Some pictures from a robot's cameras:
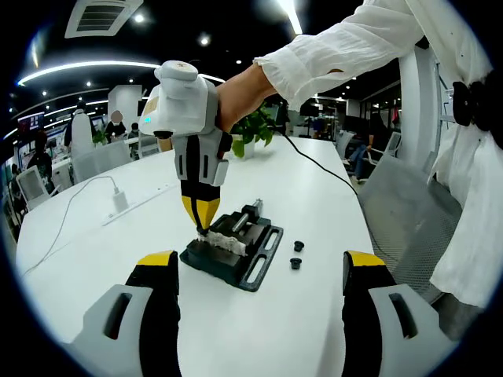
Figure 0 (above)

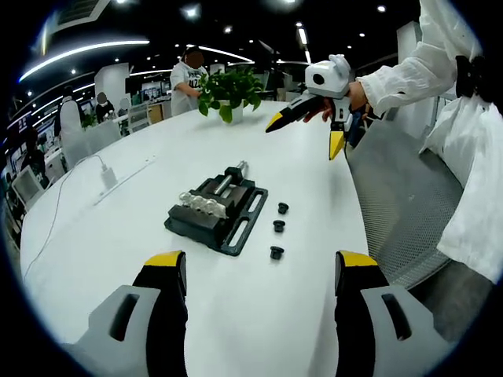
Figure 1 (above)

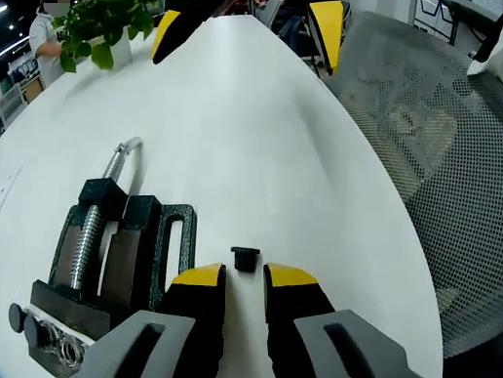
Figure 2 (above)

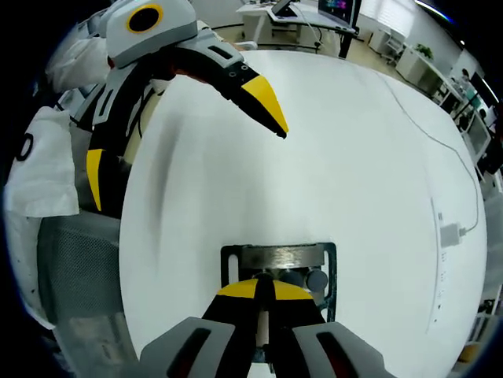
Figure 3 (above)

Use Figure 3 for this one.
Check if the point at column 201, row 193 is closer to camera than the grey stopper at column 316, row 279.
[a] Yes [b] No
[b] No
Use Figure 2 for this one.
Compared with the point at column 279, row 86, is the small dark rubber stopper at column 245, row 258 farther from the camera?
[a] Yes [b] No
[b] No
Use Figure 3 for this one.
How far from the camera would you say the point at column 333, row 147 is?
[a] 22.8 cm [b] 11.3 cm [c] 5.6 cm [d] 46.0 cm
[a] 22.8 cm
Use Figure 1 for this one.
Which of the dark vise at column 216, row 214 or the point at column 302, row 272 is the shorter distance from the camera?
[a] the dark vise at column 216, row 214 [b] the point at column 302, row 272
[b] the point at column 302, row 272
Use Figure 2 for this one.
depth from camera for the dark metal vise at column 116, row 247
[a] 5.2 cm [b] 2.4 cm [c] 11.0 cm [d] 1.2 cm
[c] 11.0 cm
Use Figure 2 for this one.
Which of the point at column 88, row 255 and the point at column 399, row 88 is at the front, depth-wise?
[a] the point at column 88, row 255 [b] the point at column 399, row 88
[a] the point at column 88, row 255
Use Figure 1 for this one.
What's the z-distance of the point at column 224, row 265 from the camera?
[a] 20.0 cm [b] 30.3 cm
[a] 20.0 cm
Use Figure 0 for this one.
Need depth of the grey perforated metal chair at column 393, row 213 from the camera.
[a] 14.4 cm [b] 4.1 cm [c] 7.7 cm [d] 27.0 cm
[d] 27.0 cm
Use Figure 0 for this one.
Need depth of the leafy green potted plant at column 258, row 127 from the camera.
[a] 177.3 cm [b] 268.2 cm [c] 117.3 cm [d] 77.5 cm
[d] 77.5 cm
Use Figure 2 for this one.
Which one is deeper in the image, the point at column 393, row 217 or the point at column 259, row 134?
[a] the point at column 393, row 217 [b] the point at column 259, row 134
[b] the point at column 259, row 134
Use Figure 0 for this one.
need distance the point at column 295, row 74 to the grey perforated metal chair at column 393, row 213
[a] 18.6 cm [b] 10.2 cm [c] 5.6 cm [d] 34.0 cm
[d] 34.0 cm
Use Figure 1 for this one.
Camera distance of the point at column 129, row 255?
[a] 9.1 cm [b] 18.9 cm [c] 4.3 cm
[b] 18.9 cm
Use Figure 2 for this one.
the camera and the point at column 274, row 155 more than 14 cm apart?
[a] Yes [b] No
[a] Yes
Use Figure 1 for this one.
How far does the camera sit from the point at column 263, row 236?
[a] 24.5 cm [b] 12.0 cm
[a] 24.5 cm
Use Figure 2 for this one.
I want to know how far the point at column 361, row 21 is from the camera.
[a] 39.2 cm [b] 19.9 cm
[b] 19.9 cm
